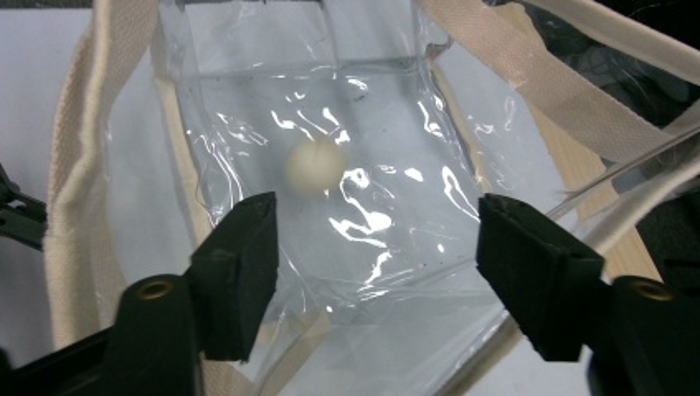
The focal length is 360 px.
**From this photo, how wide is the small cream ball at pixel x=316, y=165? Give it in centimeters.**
I'd say 4.7 cm.

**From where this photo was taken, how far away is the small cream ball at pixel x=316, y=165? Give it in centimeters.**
29.0 cm, roughly.

